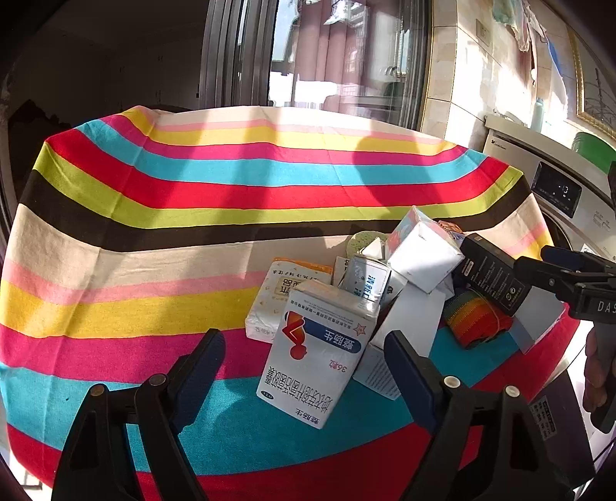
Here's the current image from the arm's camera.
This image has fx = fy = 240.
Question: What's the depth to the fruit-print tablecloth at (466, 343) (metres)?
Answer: This image doesn't seem to have a fruit-print tablecloth in it.

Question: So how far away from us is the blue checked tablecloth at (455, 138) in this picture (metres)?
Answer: I can't tell, because I don't see any blue checked tablecloth.

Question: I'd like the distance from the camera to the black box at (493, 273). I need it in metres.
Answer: I'd estimate 0.165 m.

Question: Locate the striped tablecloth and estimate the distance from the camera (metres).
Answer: (154, 300), 0.184 m

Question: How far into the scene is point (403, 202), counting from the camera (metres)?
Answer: 0.421 m from the camera.

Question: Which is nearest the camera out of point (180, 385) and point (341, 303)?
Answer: The closer one is point (180, 385).

